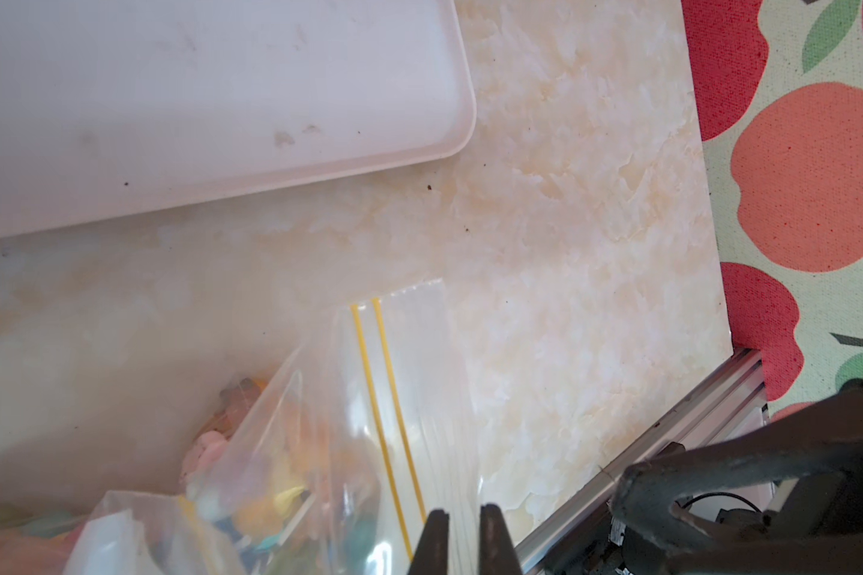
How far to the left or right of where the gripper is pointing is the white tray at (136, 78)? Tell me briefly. 14.4 cm left or so.
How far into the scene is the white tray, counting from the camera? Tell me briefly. Somewhere near 18.2 cm.
